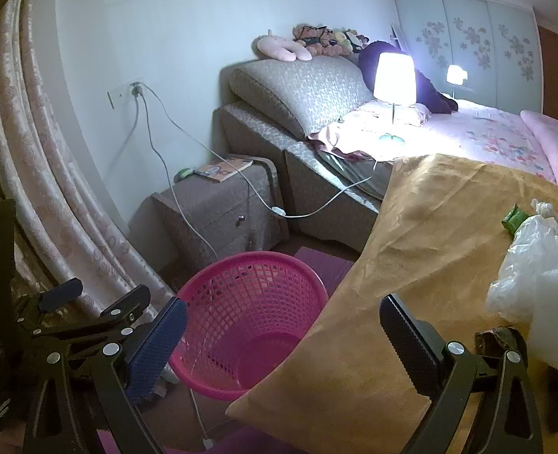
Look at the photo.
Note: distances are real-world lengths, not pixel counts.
| measured distance point [287, 114] to point [219, 55] | 21.0 inches. |
| sensor-to-point [219, 55] distance | 38.7 inches. |
| viewer distance to point [343, 100] | 44.0 inches. |
| camera depth of point [195, 134] | 41.9 inches. |
